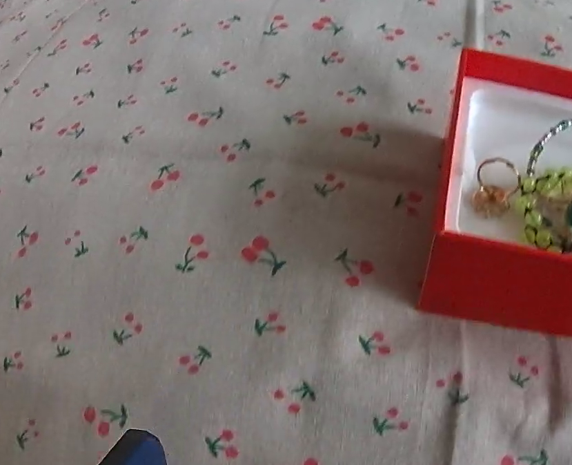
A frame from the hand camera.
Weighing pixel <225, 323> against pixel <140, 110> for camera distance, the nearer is pixel <225, 323>.
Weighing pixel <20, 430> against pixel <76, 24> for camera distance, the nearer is pixel <20, 430>.
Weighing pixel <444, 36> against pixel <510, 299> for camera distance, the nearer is pixel <510, 299>.
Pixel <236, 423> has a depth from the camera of 17 centimetres.
